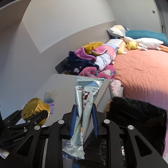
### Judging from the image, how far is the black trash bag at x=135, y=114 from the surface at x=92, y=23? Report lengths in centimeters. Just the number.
125.1

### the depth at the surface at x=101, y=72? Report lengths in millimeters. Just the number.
689

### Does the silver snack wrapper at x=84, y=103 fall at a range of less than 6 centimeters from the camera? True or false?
False

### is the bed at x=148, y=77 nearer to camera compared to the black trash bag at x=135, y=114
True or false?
False

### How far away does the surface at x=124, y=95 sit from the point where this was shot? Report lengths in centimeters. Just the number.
71.9

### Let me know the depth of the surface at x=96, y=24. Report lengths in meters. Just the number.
1.017

